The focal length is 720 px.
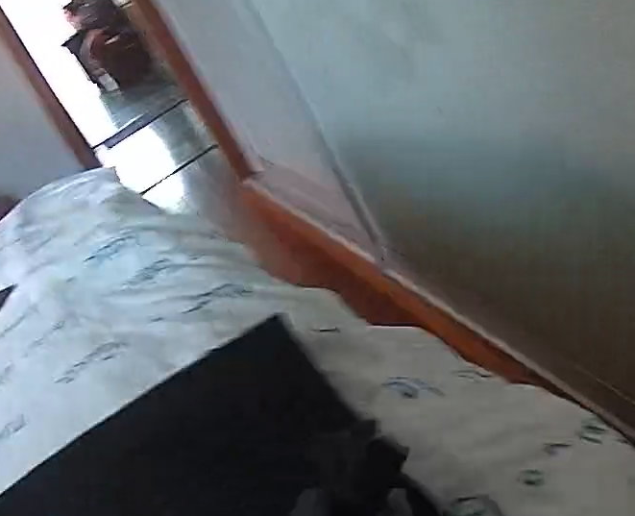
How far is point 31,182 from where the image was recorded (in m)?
2.66

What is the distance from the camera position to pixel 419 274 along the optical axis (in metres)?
0.97

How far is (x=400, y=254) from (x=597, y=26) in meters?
0.63

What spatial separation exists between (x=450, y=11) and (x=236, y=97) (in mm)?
932

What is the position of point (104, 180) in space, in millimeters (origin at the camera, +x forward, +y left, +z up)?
(645, 198, 75)

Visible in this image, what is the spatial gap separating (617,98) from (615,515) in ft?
1.02

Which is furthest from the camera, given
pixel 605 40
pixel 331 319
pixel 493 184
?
pixel 493 184

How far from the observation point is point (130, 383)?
0.29 meters

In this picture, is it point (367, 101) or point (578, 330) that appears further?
point (367, 101)

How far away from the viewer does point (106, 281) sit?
16.11 inches

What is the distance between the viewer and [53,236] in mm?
572

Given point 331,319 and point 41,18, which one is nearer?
point 331,319

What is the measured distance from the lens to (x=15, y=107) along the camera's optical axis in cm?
256.2

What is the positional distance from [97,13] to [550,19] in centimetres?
447.6

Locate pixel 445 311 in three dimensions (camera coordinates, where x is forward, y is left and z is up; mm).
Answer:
(943, -170, -70)

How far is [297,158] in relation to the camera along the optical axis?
1.19 metres

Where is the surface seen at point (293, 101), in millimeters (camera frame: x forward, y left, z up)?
(1007, 35, 224)

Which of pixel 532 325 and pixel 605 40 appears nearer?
pixel 605 40

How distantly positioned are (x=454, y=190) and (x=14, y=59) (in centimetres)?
234.2

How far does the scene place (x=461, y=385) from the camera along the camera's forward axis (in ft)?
0.75

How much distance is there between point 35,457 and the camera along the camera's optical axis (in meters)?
0.28

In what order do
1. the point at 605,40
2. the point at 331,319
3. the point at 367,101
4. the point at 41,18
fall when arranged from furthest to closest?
the point at 41,18 → the point at 367,101 → the point at 605,40 → the point at 331,319

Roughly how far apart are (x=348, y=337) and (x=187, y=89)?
1519mm
